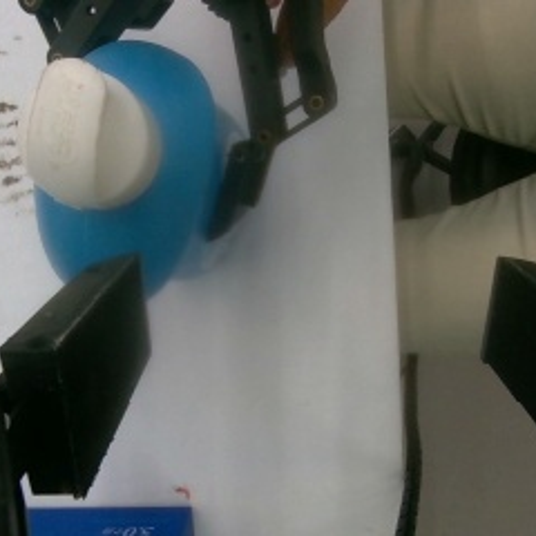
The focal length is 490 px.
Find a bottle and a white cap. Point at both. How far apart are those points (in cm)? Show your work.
Bottle: at (123, 130), depth: about 14.1 cm
White cap: at (88, 135), depth: about 13.3 cm
Difference across the image: about 0.8 cm
Depth difference = 14.1 - 13.3 = 0.8 cm
Straight-line distance = sqrt(difference across the image^2 + depth difference^2) = sqrt(0.8^2 + 0.8^2) = 1.1 cm
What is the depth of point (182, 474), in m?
0.319
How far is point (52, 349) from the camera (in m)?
0.067
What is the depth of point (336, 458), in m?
0.314
